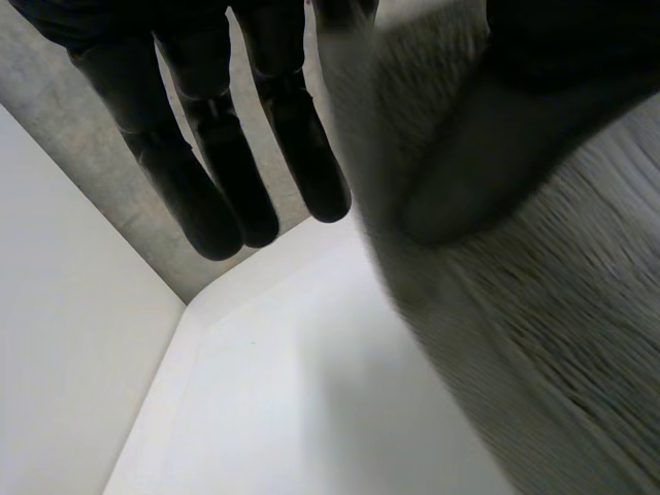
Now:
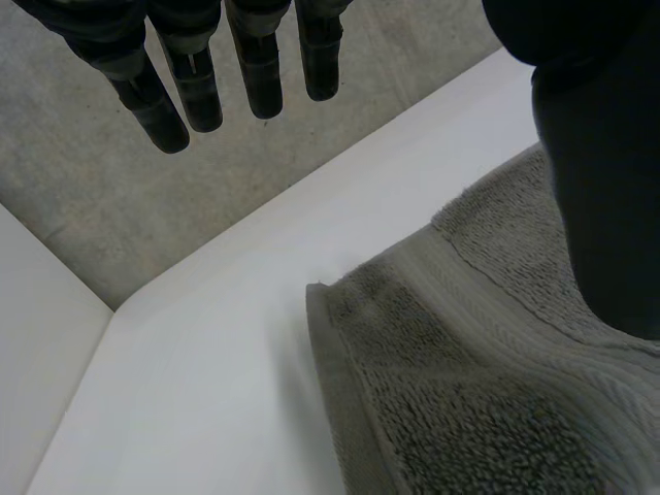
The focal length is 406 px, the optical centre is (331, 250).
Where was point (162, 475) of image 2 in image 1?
out of view
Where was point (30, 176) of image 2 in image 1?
[107, 161]
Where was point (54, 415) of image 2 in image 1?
[125, 417]
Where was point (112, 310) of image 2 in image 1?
[185, 304]
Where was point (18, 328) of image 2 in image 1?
[91, 320]
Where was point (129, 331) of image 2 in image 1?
[202, 328]
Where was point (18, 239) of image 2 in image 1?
[94, 227]
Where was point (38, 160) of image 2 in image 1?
[115, 144]
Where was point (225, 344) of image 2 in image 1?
[321, 356]
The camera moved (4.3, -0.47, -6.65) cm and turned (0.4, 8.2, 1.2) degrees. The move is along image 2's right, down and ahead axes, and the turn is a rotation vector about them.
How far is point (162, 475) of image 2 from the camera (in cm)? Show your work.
Same point in image 1: out of view, so can't triangulate
Estimated depth ≈ 23.9 cm
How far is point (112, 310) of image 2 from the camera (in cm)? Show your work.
Same point in image 1: (185, 304)
Lens distortion: small
Without the rotation = (185, 304) rotated by (-0.4, -8.2, -1.2) degrees = (116, 314)
Parallax in x = 116 - 112 = 4 px, too small to triangulate
Estimated depth ≈ 63.0 cm
